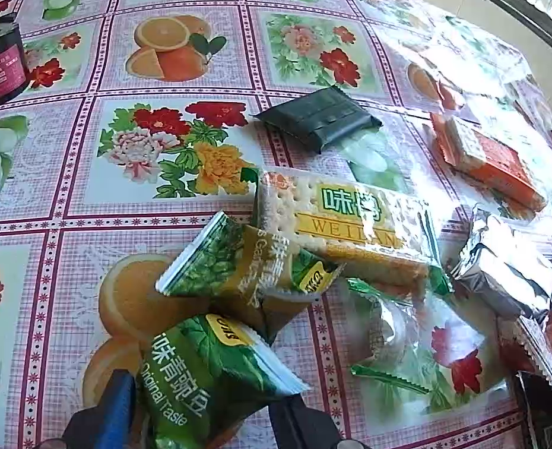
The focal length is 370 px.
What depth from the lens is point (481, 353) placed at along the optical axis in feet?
0.556

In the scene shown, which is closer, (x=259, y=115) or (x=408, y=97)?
(x=259, y=115)

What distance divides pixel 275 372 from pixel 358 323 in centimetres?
7.3

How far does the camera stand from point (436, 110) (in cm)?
30.6

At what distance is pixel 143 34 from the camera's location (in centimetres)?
27.5

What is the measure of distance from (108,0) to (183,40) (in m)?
0.113

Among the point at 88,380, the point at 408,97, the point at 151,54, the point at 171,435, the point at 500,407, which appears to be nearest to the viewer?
the point at 171,435

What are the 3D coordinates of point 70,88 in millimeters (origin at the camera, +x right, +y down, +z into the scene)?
(-147, -110, 232)

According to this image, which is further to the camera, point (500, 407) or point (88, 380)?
point (500, 407)

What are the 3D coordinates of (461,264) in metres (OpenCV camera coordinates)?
(0.103, 0.018, 0.183)

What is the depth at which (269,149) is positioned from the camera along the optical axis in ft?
0.727

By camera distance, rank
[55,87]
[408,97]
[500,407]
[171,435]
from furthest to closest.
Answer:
[408,97] > [55,87] > [500,407] > [171,435]

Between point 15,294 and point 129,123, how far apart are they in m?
0.128

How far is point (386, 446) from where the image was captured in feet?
0.423

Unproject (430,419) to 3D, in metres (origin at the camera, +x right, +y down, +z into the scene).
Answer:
(0.075, 0.084, 0.140)

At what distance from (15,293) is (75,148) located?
98mm

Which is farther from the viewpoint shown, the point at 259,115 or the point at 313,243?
the point at 259,115

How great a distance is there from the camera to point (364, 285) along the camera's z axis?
161mm

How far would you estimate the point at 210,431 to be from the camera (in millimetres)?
92

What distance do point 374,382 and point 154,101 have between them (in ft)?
0.707

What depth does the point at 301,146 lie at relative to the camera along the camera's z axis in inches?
8.99

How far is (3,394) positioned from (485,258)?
9.67 inches

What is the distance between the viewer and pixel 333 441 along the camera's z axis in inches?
3.07
